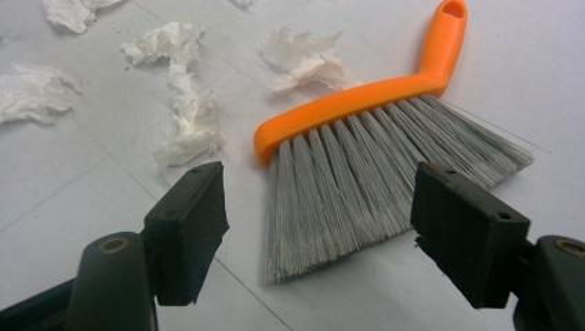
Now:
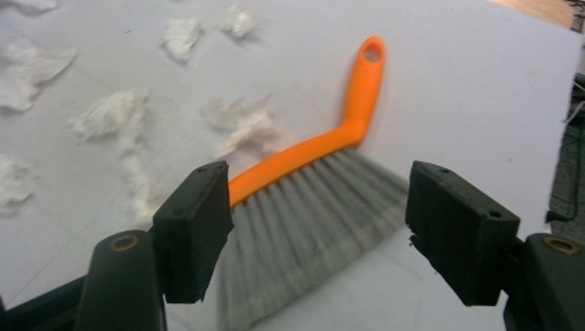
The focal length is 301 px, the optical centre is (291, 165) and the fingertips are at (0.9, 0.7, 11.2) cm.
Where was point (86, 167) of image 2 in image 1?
[131, 89]
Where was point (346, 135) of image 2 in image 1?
[426, 82]
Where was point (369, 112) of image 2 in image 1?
[451, 63]
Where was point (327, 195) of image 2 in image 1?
[404, 140]
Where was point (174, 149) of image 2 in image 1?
[227, 83]
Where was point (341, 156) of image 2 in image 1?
[420, 103]
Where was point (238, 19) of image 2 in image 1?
out of view
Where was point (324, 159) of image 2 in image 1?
[401, 103]
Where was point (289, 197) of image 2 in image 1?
[358, 137]
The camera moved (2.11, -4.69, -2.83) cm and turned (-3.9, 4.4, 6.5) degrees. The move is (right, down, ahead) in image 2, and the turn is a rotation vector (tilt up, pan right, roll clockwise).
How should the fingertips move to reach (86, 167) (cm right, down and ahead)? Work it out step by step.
In image 1: (131, 89)
Lens distortion: small
With the camera's turn undone = (131, 89) rotated by (3.9, -4.4, -6.5) degrees = (87, 84)
Disparity in y = 84 − 167 = -83 px
Pixels from centre = 84 − 165 = -81 px
Depth = (focal length × move down − pixels from centre × move ahead) ÷ disparity = (301 × (-4.69) − (-81) × (-2.83)) ÷ (-83) = (-1411.69 − 229.23) ÷ (-83) = -1640.92 ÷ (-83) = 19.8 cm
Right of the camera ≈ -13.7 cm
Down from the camera ≈ 0.2 cm
From the fingertips = (right, down, depth) − fingertips = (-13.7, 0.2, 19.8) − (0.9, 0.7, 11.2) = (-14.6, -0.5, 8.6) cm
Between the fingers? no
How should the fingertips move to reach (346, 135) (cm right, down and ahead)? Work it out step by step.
In image 1: (426, 82)
Lens distortion: small
With the camera's turn undone = (426, 82) rotated by (3.9, -4.4, -6.5) degrees = (391, 49)
Disparity in y = 49 − 135 = -86 px
Pixels from centre = 49 − 165 = -116 px
Depth = (focal length × move down − pixels from centre × move ahead) ÷ disparity = (301 × (-4.69) − (-116) × (-2.83)) ÷ (-86) = (-1411.69 − 328.28) ÷ (-86) = -1739.97 ÷ (-86) = 20.2 cm
Right of the camera = (x − centre x) × depth ÷ focal length = (346 − 291) × 20.2 ÷ 301 = 3.7 cm
Down from the camera = (y − centre y) × depth ÷ focal length = (135 − 165) × 20.2 ÷ 301 = -2.0 cm
From the fingertips = (right, down, depth) − fingertips = (3.7, -2.0, 20.2) − (0.9, 0.7, 11.2) = (2.8, -2.7, 9.0) cm
Between the fingers? no
